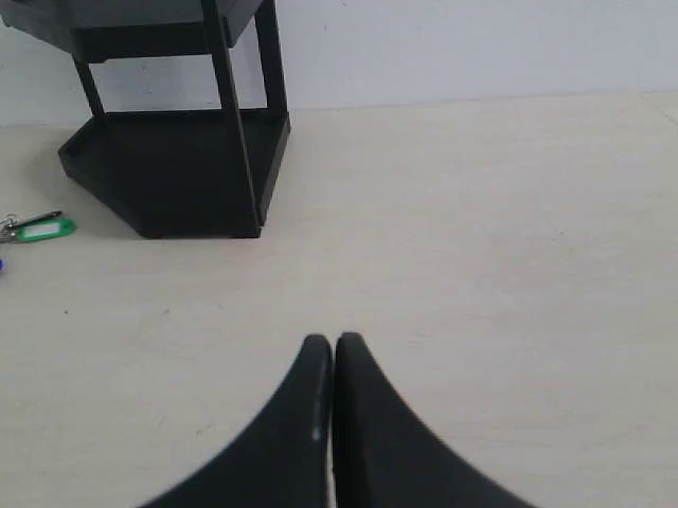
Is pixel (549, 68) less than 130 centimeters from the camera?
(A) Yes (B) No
A
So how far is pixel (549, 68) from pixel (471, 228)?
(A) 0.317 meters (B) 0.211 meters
A
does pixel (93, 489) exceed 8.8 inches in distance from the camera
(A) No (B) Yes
B
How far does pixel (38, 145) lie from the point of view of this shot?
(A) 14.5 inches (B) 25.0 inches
B
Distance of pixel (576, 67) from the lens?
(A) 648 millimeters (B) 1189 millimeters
A
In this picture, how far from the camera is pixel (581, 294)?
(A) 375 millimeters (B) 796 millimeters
A
